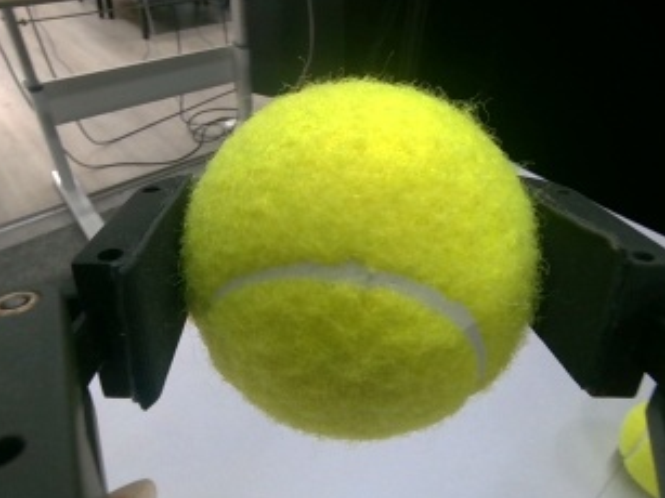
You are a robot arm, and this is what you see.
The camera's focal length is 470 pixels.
ball position in the image	(354, 258)
